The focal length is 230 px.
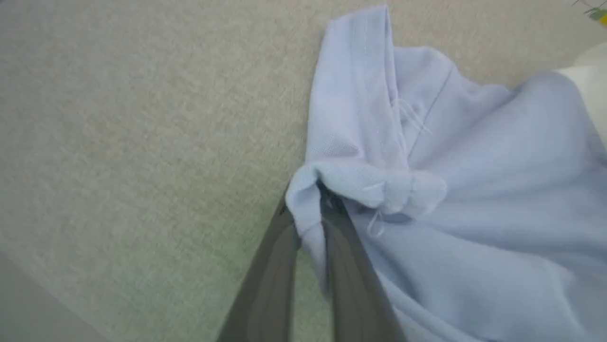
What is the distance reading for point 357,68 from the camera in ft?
0.464

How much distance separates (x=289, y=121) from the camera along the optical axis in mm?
136

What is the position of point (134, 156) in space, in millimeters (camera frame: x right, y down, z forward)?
(-91, -3, 124)

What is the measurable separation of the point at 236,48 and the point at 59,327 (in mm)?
177

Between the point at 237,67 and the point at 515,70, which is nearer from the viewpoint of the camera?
the point at 237,67

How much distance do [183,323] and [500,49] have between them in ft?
0.919

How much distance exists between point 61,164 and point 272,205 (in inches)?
4.59

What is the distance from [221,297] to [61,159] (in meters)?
0.114

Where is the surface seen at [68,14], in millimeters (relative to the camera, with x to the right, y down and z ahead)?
(-166, -105, 152)

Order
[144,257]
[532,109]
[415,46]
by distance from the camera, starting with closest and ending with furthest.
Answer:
[144,257] < [532,109] < [415,46]

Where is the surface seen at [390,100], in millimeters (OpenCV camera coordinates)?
(51, -36, 134)

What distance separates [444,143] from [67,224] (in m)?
0.210

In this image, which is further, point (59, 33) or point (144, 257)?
point (59, 33)

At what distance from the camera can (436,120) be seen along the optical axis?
0.139 metres

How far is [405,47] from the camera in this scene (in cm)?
14.9

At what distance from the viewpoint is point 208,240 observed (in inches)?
4.64

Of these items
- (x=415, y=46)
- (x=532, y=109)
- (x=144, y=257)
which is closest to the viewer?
(x=144, y=257)

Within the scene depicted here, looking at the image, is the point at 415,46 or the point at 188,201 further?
the point at 415,46

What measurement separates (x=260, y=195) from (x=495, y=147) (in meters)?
0.132

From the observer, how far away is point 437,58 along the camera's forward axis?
14.6 cm

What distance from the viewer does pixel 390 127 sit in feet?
0.412

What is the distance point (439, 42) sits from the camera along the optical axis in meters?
0.168

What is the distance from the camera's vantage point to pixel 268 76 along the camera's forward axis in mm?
144
